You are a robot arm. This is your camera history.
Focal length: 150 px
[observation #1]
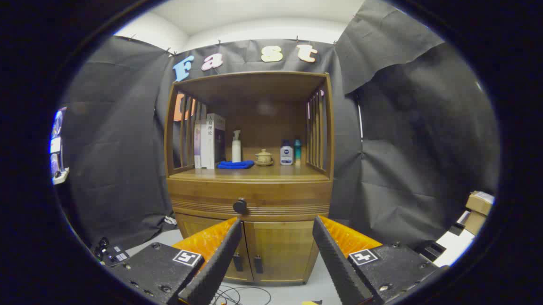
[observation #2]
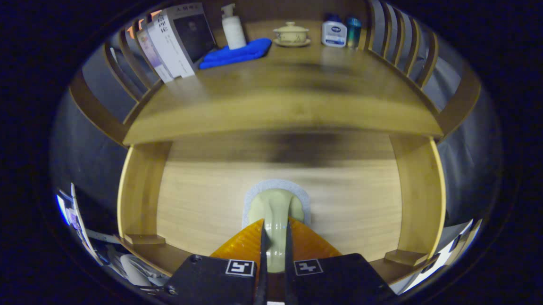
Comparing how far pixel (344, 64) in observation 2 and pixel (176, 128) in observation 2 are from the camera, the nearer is pixel (176, 128) in observation 2.
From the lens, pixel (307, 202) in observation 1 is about 42.6 cm away.
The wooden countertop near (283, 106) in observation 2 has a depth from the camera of 16.2 cm.
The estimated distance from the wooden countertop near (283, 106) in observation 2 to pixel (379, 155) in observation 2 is 21.8 cm.
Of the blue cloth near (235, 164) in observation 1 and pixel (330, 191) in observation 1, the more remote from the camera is the blue cloth near (235, 164) in observation 1.
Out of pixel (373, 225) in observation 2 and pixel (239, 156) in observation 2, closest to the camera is pixel (373, 225) in observation 2.
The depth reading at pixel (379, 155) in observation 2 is 23.9 cm.
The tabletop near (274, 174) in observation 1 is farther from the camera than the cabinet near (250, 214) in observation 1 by 9.9 cm.
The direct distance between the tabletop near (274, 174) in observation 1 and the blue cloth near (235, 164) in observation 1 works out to 20.4 cm.
